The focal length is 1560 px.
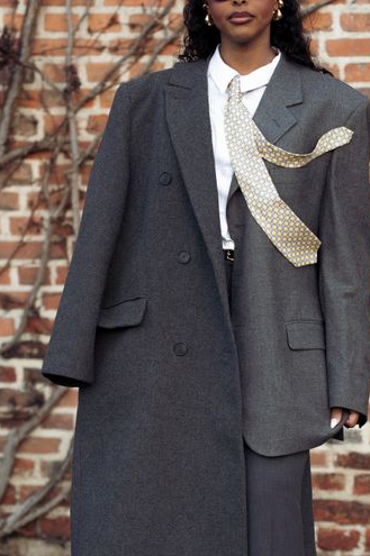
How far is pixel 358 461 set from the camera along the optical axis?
16.5 ft

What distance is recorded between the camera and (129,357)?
3620 mm

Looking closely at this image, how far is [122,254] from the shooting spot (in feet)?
12.0

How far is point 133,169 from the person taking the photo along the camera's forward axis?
12.1 ft

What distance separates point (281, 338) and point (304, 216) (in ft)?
0.94

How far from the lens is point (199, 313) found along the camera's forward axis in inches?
141

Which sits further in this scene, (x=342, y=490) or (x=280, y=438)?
(x=342, y=490)

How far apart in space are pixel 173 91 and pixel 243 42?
0.68 feet

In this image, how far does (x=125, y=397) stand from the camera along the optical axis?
362 cm

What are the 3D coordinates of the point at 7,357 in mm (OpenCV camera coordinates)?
(-604, 271, 5337)

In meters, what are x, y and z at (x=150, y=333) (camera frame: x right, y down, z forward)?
(-0.08, 0.13, 3.61)

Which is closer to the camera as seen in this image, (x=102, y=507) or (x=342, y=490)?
(x=102, y=507)

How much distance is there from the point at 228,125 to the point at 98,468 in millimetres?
856

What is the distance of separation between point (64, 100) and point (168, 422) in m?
1.90

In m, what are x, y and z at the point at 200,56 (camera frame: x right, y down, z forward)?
(0.04, -0.54, 3.80)

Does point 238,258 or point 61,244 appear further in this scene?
point 61,244

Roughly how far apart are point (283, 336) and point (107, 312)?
0.42m

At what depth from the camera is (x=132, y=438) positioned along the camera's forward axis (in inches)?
142

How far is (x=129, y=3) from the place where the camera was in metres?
5.17

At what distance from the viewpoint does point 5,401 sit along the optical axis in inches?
210

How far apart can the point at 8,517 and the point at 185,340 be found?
1974 millimetres
